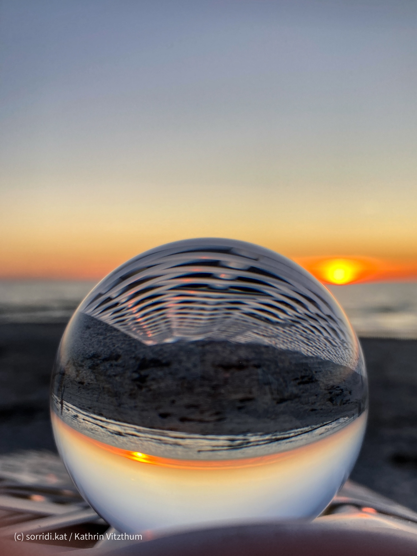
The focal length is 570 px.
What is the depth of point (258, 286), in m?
0.150
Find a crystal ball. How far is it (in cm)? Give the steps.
Position in the image: (208, 389)
Endpoints: (52, 407), (364, 372)
Size in pixels = √((364 − 52)² + (407 − 372)²) = 314 px
Real size ≈ 7.9 cm
Distance = focal length × real size ÷ size in pixels = 570 × 7.9 ÷ 314 = 14.3 cm
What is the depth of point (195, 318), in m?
0.145
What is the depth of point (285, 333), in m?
0.144
